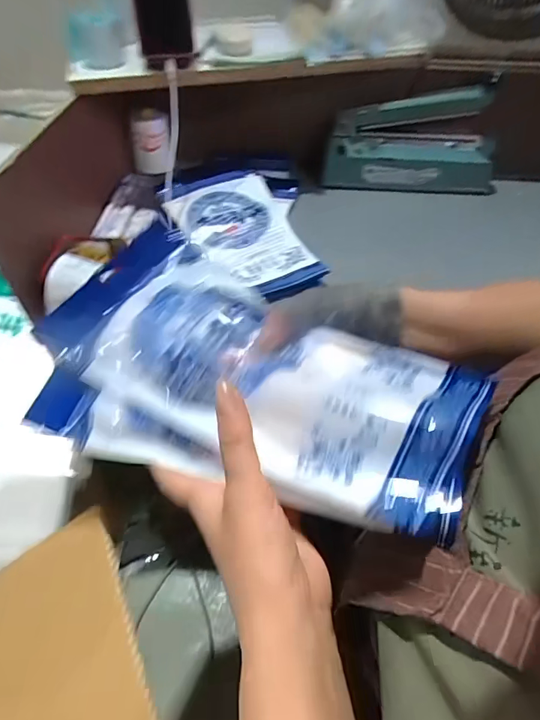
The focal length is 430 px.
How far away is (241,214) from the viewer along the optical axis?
2.160 feet

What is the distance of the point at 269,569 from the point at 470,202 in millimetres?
835

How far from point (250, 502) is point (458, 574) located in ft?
0.346

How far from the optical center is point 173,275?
0.347m

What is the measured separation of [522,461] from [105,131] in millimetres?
767

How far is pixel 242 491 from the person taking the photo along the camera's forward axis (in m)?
0.224

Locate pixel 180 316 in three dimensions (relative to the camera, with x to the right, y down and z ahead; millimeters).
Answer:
(-67, -33, 325)

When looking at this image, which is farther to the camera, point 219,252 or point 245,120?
point 245,120

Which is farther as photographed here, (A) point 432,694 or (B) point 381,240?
(B) point 381,240

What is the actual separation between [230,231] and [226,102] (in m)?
0.280

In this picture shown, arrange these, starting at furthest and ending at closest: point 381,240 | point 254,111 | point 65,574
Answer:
point 381,240, point 254,111, point 65,574

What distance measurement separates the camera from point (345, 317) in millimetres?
319

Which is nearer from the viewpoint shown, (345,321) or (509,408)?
(509,408)

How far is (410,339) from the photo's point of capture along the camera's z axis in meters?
0.344

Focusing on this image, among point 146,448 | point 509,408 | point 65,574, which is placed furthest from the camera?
point 65,574

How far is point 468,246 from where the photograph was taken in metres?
0.898

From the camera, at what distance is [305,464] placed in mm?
256

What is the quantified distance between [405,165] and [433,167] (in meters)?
0.051

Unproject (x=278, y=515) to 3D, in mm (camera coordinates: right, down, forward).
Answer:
(5, 81, 226)

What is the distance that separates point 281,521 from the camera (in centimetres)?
22.5

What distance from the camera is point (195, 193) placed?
0.679 m

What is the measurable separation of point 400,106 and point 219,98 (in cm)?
30.8

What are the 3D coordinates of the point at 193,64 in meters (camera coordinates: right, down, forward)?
(-0.117, -0.452, 0.664)
